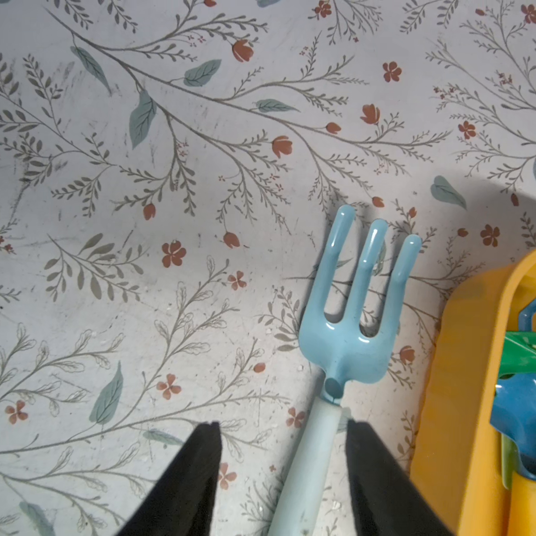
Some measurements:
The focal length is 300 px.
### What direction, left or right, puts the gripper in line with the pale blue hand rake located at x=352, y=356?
right

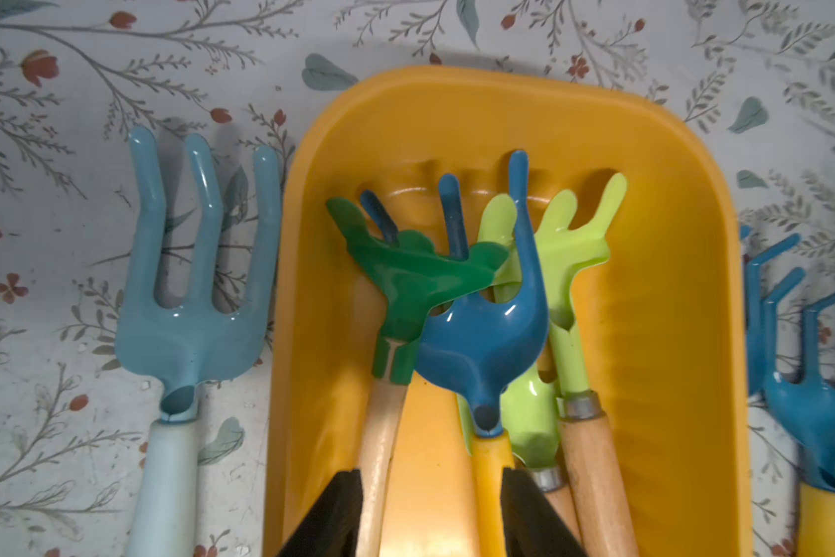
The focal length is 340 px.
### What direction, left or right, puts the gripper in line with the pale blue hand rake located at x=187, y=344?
left

